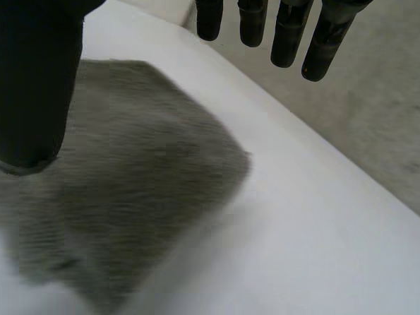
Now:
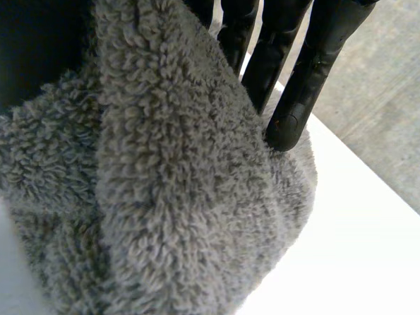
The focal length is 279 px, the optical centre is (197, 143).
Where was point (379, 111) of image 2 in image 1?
[342, 101]
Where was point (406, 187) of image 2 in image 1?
[372, 165]
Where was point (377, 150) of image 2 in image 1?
[345, 135]
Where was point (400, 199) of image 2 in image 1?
[366, 176]
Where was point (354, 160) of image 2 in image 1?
[322, 148]
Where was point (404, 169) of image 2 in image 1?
[368, 149]
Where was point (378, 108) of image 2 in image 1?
[342, 98]
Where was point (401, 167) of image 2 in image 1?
[366, 148]
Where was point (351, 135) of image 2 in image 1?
[322, 125]
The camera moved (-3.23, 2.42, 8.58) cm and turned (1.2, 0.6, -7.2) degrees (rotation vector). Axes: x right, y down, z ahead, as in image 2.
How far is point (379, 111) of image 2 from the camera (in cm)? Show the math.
Same point in image 1: (342, 101)
Lens distortion: small
With the camera's turn undone = (342, 101) rotated by (-1.2, -0.6, 7.2) degrees = (342, 125)
Parallax in x = 342 - 379 = -37 px
Pixels from centre = 342 - 197 = 145 px
Depth = (focal length · move right - pixels from centre · move ahead) / parallax = (279 · (-3.23) - 145 · 8.58) / (-37) = (-901.17 - 1244.1) / (-37) = -2145.27 / (-37) = 58.0 cm
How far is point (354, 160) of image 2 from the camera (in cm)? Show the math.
Same point in image 1: (322, 148)
Lens distortion: small
With the camera's turn undone = (322, 148) rotated by (-1.2, -0.6, 7.2) degrees = (317, 169)
Parallax in x = 317 - 354 = -37 px
Pixels from centre = 317 - 197 = 120 px
Depth = (focal length · move right - pixels from centre · move ahead) / parallax = (279 · (-3.23) - 120 · 8.58) / (-37) = (-901.17 - 1029.6) / (-37) = -1930.77 / (-37) = 52.2 cm
